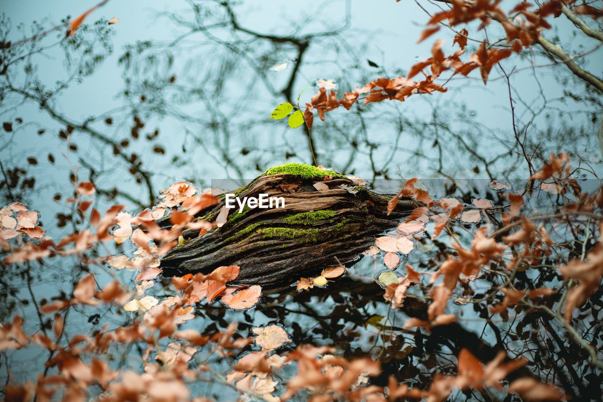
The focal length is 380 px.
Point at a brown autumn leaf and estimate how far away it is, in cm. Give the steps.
Position in the image: (270, 337)
Edge pixels: (256, 337), (290, 340)
Apparent span = sqrt((290 - 256)^2 + (340 - 337)^2) = 34 px
Real span ≈ 6.0 cm
Depth = focal length * real span / apparent span = 380 * 6.0 / 34 = 67.1 cm
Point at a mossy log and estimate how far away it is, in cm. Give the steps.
Position in the image: (289, 229)
Edge pixels: (161, 263), (414, 201)
Apparent span = sqrt((414 - 161)^2 + (263 - 201)^2) = 260 px
Real span ≈ 56.4 cm
Depth = focal length * real span / apparent span = 380 * 56.4 / 260 = 82.4 cm
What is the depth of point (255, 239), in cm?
80.4
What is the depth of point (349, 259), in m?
0.838
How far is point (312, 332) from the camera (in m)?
0.667
